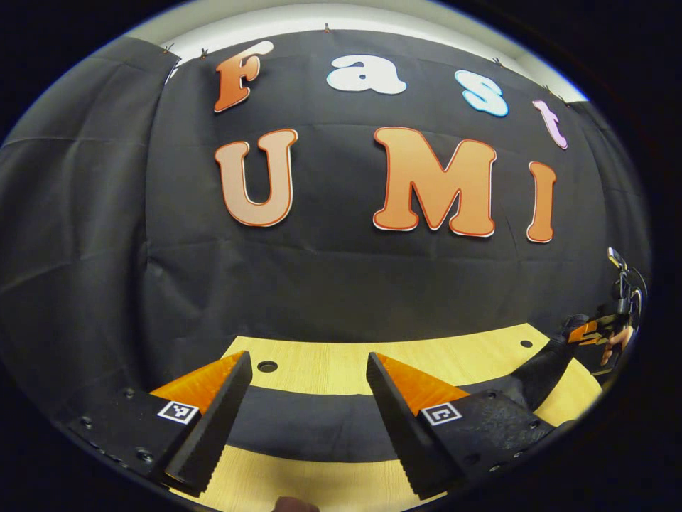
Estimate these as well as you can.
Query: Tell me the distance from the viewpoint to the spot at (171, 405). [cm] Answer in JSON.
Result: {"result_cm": 5.4}
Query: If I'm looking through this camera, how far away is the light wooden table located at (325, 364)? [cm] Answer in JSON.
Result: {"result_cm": 53.9}
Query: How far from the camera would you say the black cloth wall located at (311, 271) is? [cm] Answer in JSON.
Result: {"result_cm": 59.6}
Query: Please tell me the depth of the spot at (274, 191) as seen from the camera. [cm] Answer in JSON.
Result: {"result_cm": 56.0}
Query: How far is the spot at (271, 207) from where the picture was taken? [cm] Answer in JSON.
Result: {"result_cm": 57.3}
